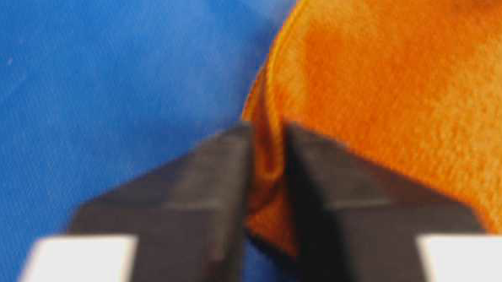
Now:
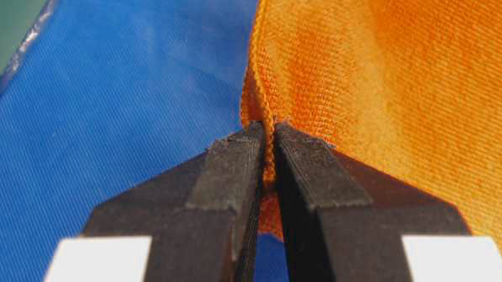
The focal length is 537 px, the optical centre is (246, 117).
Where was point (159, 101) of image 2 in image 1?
[157, 27]
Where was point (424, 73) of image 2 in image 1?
out of view
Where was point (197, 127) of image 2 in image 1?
[208, 64]
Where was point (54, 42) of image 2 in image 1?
out of view
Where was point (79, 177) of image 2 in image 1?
[40, 122]
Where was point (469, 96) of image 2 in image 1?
out of view
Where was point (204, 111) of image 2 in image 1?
[219, 43]
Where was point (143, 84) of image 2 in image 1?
[138, 2]
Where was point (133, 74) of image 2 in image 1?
out of view
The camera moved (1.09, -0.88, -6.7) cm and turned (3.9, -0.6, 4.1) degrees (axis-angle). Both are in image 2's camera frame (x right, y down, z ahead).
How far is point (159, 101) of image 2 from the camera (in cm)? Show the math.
Match in image 1: (157, 27)
Lens distortion: small
Without the rotation = (157, 27) rotated by (-3.9, 0.6, -4.1) degrees = (159, 71)
Shift in y = 71 − 101 = -30 px
Pixels from centre = 71 − 117 = -46 px
Depth = (focal length × move down − pixels from centre × move ahead) / shift = (537 × (-0.88) − (-46) × (-6.7)) / (-30) = (-472.56 − 308.2) / (-30) = -780.76 / (-30) = 26.0 cm
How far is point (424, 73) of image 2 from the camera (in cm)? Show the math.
Match in image 1: out of view, so can't triangulate
Depth by eye ≈ 22.6 cm
